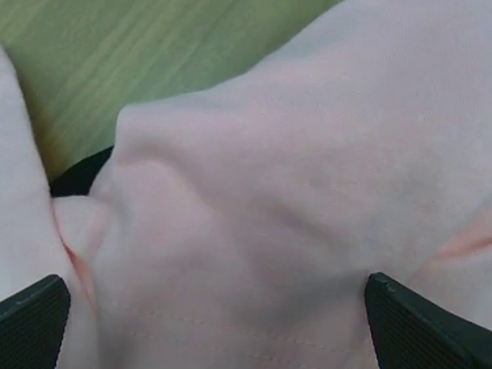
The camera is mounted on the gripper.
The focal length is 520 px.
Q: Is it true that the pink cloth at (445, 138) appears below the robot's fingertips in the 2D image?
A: no
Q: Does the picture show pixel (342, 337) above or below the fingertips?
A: below
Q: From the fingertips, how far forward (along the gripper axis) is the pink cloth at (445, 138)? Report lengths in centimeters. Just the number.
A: 3.4
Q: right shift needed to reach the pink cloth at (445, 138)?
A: yes
